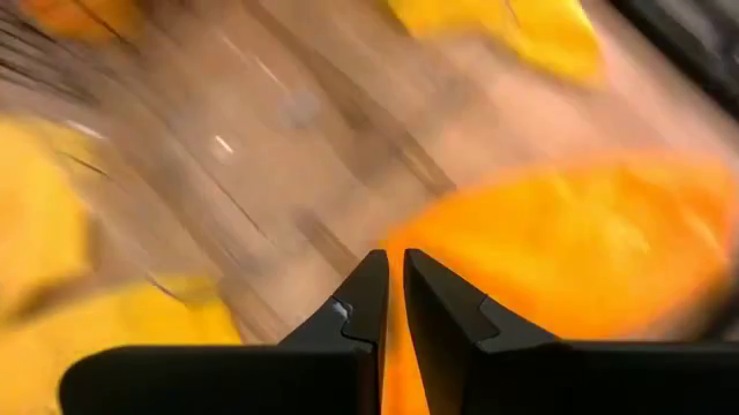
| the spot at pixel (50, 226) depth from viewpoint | 27.2 centimetres |
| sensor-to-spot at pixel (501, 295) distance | 27.9 centimetres |
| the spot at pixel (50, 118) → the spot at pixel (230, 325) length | 23.2 centimetres |
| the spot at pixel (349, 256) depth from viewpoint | 30.3 centimetres |
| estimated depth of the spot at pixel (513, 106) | 32.0 centimetres |
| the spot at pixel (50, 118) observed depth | 31.3 centimetres |
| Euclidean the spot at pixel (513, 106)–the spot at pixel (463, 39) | 7.2 centimetres |
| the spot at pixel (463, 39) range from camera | 32.5 centimetres |
